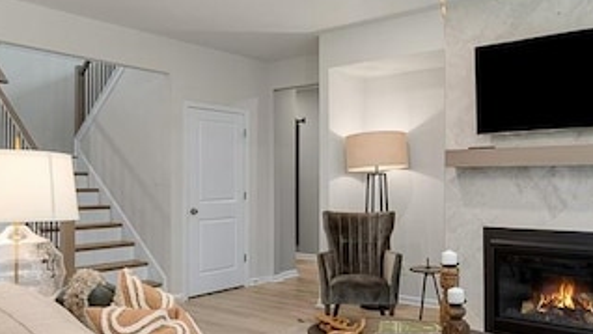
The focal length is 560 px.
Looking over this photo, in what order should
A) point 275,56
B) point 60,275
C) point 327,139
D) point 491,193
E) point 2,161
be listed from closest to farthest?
point 2,161 < point 60,275 < point 491,193 < point 327,139 < point 275,56

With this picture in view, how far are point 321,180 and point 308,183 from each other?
10.2ft

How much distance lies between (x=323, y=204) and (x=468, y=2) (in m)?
2.14

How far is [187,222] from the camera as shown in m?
5.74

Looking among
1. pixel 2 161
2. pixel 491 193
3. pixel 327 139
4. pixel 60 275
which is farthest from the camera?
pixel 327 139

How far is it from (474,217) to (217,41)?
3.06m

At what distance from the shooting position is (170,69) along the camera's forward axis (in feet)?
18.6

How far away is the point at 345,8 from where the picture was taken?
15.0 feet

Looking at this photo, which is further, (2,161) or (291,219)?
(291,219)

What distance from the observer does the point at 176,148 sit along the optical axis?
5.70m

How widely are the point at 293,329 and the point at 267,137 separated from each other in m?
2.87

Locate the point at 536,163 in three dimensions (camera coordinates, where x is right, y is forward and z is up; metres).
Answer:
(1.65, 3.75, 0.02)

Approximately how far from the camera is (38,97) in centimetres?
776

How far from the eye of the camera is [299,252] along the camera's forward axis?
8442 millimetres

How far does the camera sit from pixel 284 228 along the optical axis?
7310 millimetres

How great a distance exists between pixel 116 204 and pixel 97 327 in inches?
204

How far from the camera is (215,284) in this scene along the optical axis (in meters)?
5.98

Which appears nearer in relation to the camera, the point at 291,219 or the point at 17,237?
the point at 17,237

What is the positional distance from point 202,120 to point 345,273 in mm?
2361

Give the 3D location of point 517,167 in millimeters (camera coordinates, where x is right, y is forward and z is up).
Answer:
(1578, 3906, -2)

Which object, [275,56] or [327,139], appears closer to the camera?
[327,139]

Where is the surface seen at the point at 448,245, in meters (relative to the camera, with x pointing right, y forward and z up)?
(1.20, 4.31, -0.62)

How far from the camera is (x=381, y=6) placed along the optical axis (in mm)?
4506
